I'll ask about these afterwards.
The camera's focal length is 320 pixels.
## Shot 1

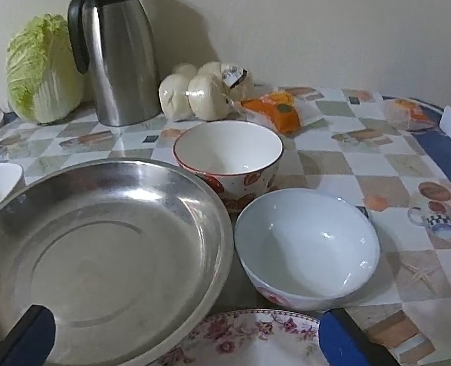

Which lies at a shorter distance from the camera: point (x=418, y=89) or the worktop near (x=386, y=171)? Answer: worktop near (x=386, y=171)
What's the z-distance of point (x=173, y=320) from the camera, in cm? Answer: 20.0
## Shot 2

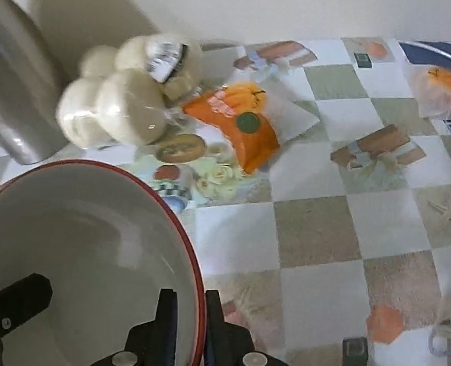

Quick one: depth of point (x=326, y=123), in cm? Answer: 31.6
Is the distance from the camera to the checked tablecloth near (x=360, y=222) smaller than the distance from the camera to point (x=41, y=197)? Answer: No
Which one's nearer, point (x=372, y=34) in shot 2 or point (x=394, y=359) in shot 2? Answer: point (x=394, y=359) in shot 2
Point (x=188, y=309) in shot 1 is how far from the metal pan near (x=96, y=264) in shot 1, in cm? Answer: 9.7
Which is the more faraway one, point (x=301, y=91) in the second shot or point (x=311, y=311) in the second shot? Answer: point (x=301, y=91) in the second shot
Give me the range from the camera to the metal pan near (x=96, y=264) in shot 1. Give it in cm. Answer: 24.6
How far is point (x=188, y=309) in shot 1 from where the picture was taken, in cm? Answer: 20.1
